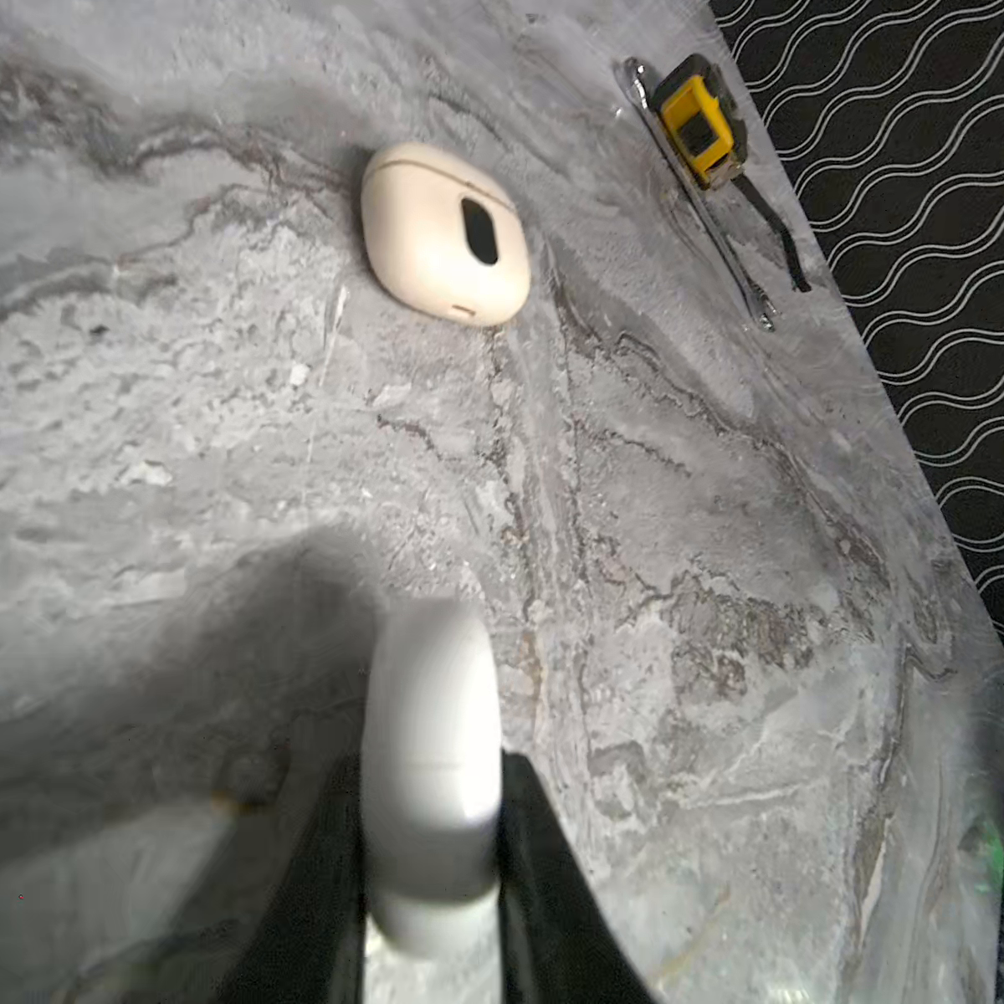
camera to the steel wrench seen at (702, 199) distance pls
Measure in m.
0.37 m.

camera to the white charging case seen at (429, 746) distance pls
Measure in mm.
76 mm.

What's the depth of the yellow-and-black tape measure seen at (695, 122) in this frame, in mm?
347 mm.

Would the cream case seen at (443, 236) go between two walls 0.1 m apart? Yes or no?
Yes.

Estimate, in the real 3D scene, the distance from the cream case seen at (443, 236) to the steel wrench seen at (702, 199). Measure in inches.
12 in.

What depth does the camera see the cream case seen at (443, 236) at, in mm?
148 mm.

